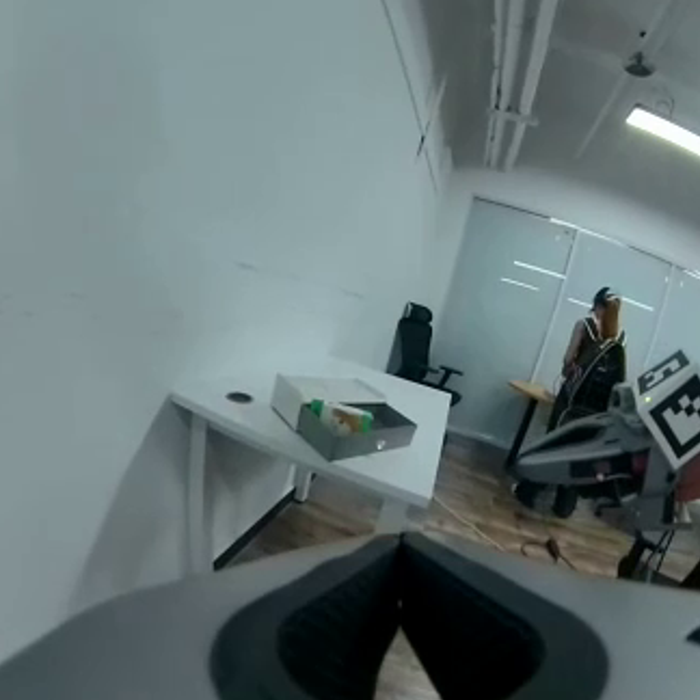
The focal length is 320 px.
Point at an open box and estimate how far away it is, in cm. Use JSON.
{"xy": [368, 439], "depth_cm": 60.0}
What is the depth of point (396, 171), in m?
1.49
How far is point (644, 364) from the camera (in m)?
2.71
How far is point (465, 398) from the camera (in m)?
3.15
